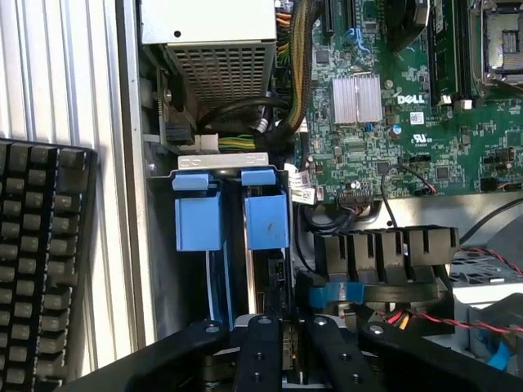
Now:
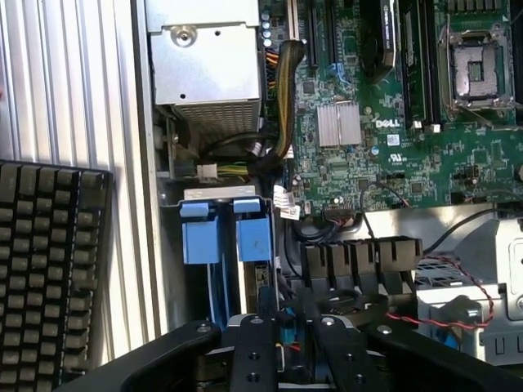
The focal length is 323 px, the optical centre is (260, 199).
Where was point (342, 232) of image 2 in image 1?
[359, 222]
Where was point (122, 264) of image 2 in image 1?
[107, 256]
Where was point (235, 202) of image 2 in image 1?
[243, 173]
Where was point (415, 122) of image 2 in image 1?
[444, 97]
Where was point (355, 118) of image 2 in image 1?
[376, 91]
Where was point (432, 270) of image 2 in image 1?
[463, 266]
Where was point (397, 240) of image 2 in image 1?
[429, 229]
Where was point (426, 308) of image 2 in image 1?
[464, 309]
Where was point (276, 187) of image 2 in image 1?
[287, 165]
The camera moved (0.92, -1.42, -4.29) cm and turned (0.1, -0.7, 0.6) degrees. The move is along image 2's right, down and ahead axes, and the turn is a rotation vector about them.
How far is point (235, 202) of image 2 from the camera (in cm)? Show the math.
Same point in image 1: (243, 173)
Lens distortion: small
Without the rotation = (243, 173) rotated by (-0.1, 0.7, -0.6) degrees = (247, 174)
Parallax in y = 174 − 202 = -28 px
Pixels from centre = 174 − 199 = -25 px
Depth = (focal length × move down − pixels from centre × move ahead) / parallax = (323 × (-1.42) − (-25) × (-4.29)) / (-28) = (-458.66 − 107.25) / (-28) = -565.91 / (-28) = 20.2 cm
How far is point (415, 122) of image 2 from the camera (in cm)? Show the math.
Same point in image 1: (444, 97)
Lens distortion: small
Without the rotation = (444, 97) rotated by (-0.1, 0.7, -0.6) degrees = (448, 95)
Parallax in x = 448 − 415 = 33 px
Pixels from centre = 448 − 260 = 188 px
Depth = (focal length × move right − pixels from centre × move ahead) / parallax = (323 × 0.92 − 188 × (-4.29)) / 33 = (297.16 − (-806.52)) / 33 = 1103.68 / 33 = 33.4 cm
